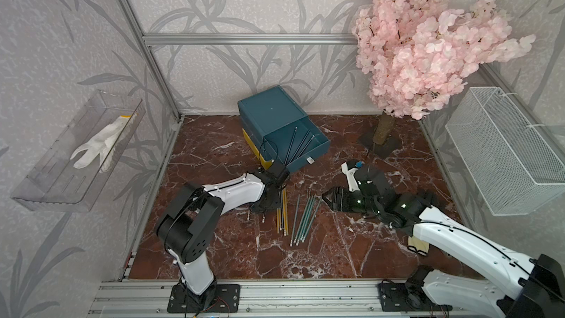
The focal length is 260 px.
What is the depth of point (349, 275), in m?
0.80
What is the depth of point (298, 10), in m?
0.91
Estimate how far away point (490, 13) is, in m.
0.69
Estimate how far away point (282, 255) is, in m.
0.83
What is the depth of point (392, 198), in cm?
60.8
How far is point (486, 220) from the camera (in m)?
0.89
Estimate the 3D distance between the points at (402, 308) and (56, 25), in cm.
117.2
